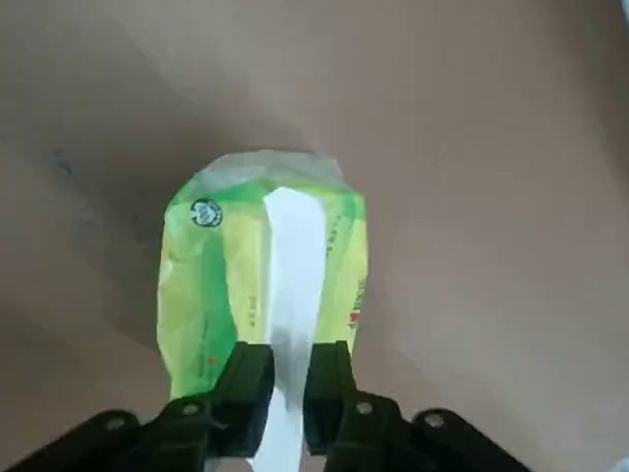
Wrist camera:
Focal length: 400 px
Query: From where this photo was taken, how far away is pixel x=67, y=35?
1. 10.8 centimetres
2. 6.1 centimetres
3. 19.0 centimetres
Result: 3
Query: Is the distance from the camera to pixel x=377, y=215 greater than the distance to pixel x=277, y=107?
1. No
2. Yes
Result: 2
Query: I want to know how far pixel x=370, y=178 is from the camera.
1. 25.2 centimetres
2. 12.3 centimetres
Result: 1
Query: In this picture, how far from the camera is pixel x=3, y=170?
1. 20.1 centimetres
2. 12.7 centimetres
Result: 1
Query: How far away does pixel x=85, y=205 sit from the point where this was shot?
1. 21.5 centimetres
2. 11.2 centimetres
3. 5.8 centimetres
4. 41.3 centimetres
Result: 1
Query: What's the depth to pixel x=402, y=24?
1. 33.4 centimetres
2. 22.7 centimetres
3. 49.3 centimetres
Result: 2
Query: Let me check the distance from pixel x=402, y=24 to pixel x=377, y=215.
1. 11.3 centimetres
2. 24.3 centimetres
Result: 1
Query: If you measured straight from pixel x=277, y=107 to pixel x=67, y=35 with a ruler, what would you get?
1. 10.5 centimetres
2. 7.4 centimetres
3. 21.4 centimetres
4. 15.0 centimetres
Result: 1
